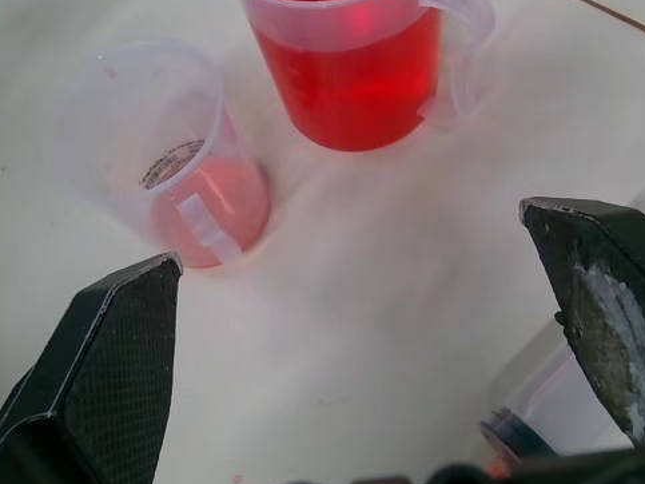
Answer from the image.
Input: the depth at the point at (290,318), in centimeters?
Output: Roughly 23.8 cm.
Input: the depth at the point at (598,316), in centimeters?
Output: Roughly 7.8 cm.
Input: the depth at the point at (470,384), in centimeters?
Output: Roughly 22.0 cm.
Input: the depth at the point at (534,209), in centimeters?
Output: Roughly 9.8 cm.
Input: the depth at the point at (418,296), in centimeters?
Output: Roughly 23.7 cm.
Input: the depth at the point at (4,219), in centimeters?
Output: Roughly 28.1 cm.
Input: Can you tell how far the point at (509,142) is from the camera, in centimeters?
Output: Roughly 25.8 cm.
Input: what's the real distance the point at (470,384) to the point at (534,209)
Measure in centimeters.
Output: Roughly 14.0 cm.
